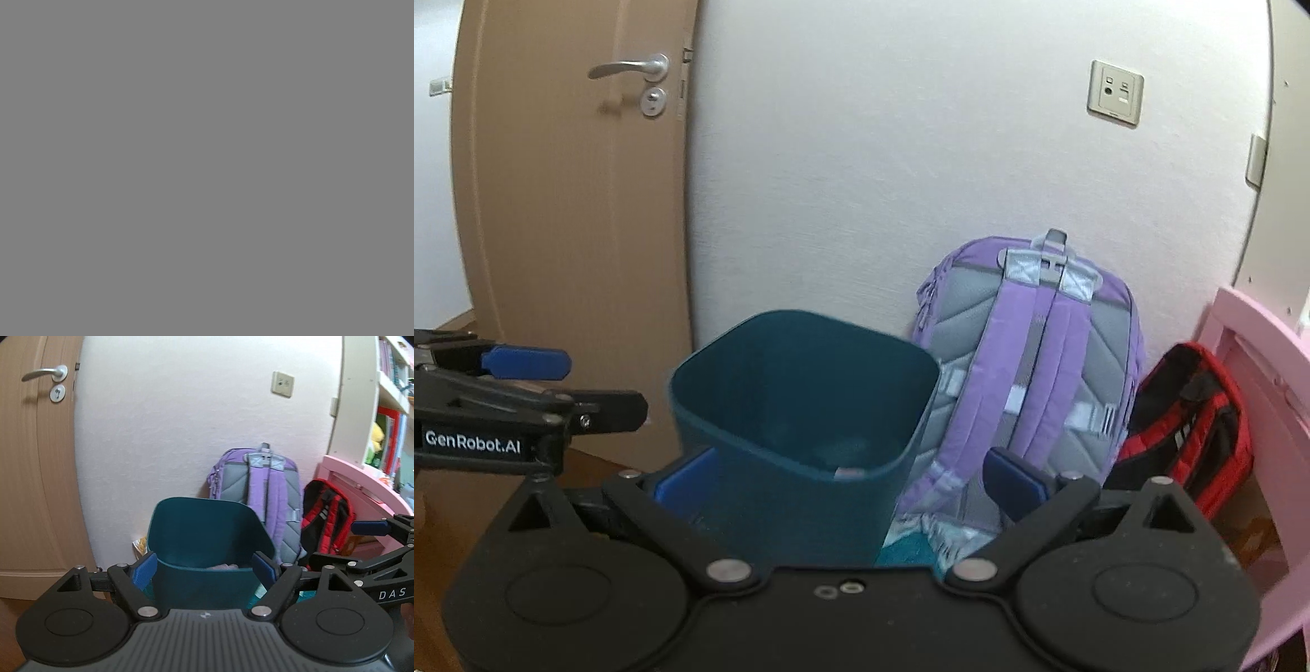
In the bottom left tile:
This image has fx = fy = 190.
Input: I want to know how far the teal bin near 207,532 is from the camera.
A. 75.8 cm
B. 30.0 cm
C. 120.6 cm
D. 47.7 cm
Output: D
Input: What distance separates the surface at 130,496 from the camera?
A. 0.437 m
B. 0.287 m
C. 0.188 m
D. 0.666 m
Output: D
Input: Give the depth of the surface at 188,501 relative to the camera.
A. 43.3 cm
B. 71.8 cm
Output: A
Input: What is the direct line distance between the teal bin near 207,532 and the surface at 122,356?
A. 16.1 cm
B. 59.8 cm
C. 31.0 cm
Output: B
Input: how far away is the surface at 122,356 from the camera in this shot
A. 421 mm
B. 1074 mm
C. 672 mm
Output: A
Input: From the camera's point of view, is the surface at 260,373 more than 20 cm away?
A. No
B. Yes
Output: B
